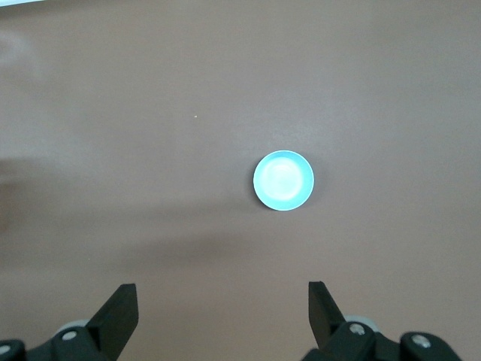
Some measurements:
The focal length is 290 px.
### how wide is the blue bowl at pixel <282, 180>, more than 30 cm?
no

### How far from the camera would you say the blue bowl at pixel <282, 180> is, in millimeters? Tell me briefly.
Measured from the camera, the blue bowl at pixel <282, 180> is 617 mm away.

